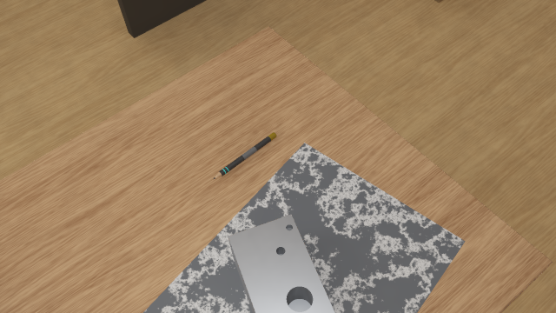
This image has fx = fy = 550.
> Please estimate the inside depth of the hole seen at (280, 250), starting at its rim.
2.4 cm.
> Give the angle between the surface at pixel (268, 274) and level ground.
0 deg.
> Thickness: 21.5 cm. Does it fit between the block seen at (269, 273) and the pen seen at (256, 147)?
Nope.
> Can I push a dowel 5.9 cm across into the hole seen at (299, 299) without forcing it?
Nope.
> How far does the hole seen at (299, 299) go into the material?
4.9 cm.
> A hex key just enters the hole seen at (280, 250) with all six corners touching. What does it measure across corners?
1.4 cm.
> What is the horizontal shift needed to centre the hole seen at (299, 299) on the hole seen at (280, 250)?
7.8 cm.
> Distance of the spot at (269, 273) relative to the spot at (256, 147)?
28.0 cm.
